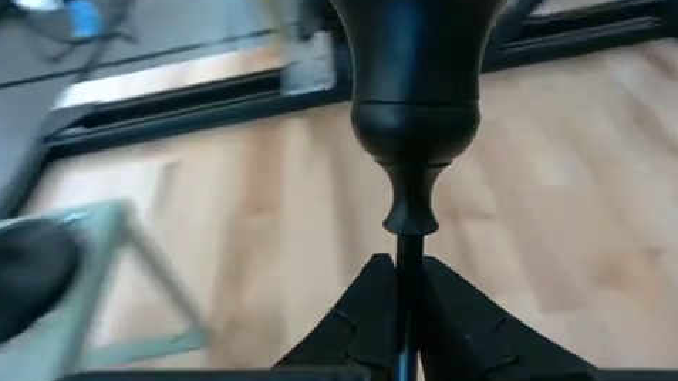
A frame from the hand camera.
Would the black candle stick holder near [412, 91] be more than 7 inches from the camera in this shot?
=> No.
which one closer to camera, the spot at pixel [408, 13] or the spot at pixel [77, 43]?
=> The spot at pixel [408, 13].
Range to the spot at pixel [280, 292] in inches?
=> 13.9 inches.
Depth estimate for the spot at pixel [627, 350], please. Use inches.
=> 10.6 inches.
